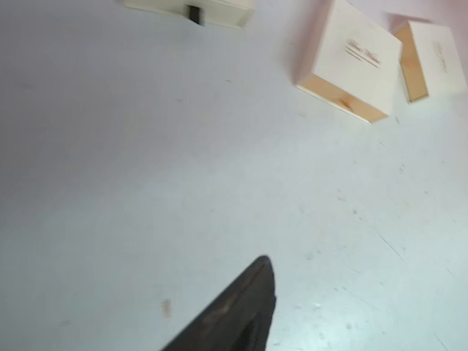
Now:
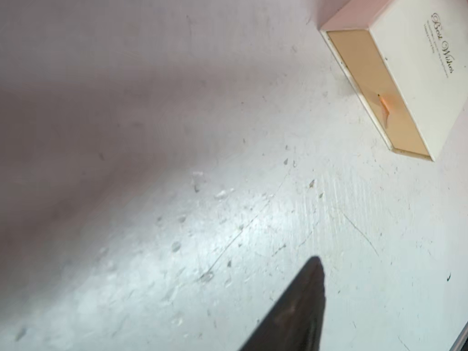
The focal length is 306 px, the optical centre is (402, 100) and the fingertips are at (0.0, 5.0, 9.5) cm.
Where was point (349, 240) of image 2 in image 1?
[379, 247]
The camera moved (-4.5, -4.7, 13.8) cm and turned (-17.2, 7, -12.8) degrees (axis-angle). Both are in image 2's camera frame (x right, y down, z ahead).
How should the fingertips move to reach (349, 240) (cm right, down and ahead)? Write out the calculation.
Match in image 1: (379, 247)
Lens distortion: small
With the camera's turn undone = (379, 247) rotated by (17.2, -7, 12.8) degrees = (324, 136)
Parallax in y = 136 - 240 = -104 px
Pixels from centre = 136 - 100 = 36 px
Depth = (focal length * move down - pixels from centre * move ahead) / parallax = (306 * (-4.7) - 36 * 13.8) / (-104) = (-1438.2 - 496.8) / (-104) = -1935 / (-104) = 18.6 cm
Right of the camera ~ -3.3 cm
Down from the camera ~ 8.0 cm
From the fingertips = (right, down, depth) - fingertips = (-3.3, 8.0, 18.6) - (0.0, 5.0, 9.5) = (-3.3, 3.0, 9.1) cm
If I closed now, would that point be between the fingertips? no
